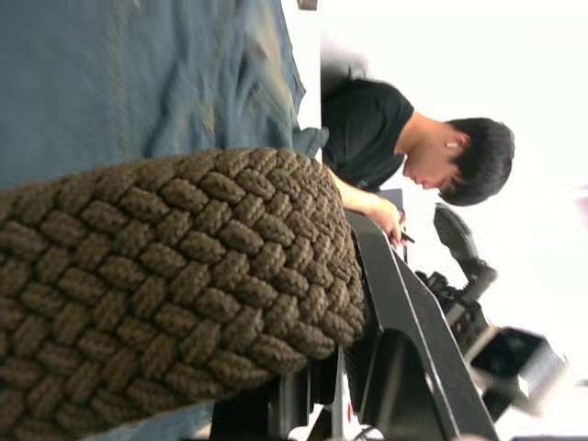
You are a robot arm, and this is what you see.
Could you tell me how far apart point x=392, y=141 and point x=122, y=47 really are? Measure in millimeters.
~813 mm
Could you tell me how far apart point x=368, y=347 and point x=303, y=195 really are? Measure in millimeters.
~29 mm
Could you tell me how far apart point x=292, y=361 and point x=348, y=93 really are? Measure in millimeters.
~871 mm
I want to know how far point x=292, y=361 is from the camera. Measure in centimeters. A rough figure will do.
~5 cm
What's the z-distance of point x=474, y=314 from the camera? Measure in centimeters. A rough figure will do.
~24 cm
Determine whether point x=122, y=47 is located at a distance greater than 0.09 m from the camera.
yes
